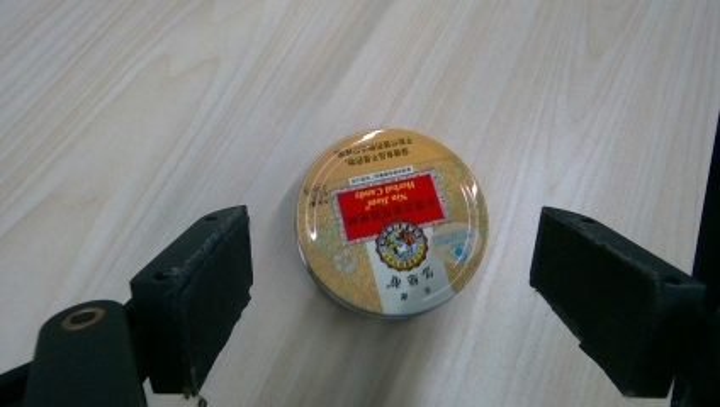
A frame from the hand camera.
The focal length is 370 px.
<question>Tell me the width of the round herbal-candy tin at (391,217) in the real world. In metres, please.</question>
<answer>Somewhere near 0.069 m.</answer>
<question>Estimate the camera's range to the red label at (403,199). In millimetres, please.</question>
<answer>About 136 mm from the camera.</answer>
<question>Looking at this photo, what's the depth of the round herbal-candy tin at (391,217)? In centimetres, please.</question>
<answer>Looks like 13.3 cm.</answer>
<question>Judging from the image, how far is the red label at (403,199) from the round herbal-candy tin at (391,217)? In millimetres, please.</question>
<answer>Best guess: 9 mm.</answer>
